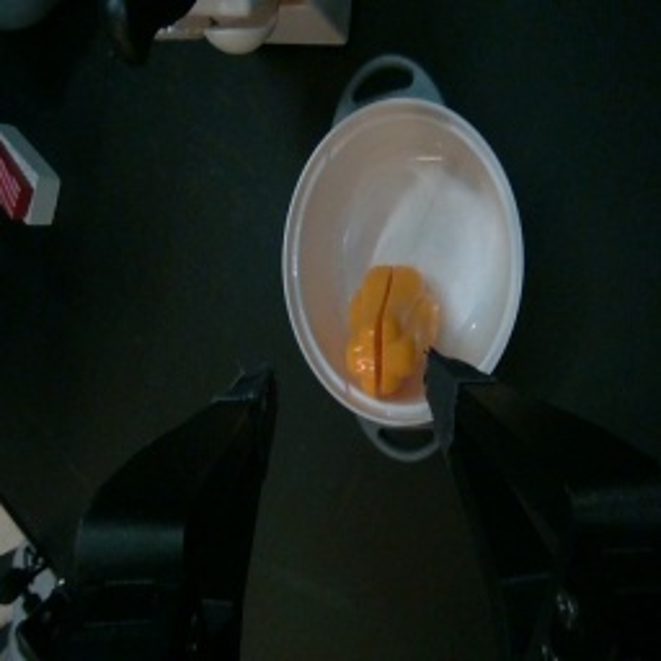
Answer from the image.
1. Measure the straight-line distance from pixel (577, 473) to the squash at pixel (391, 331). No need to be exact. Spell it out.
Five inches.
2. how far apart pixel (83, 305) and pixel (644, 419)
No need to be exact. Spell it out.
Seventeen inches.
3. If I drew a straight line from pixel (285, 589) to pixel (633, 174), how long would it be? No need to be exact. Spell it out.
Twelve inches.
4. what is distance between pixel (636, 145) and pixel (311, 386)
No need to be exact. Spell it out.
Eight inches.
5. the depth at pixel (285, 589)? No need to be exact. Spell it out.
Twelve inches.
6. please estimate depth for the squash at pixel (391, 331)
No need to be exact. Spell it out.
Eight inches.
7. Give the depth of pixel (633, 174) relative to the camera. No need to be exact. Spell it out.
Eight inches.
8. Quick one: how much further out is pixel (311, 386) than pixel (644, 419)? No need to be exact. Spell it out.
Three inches.
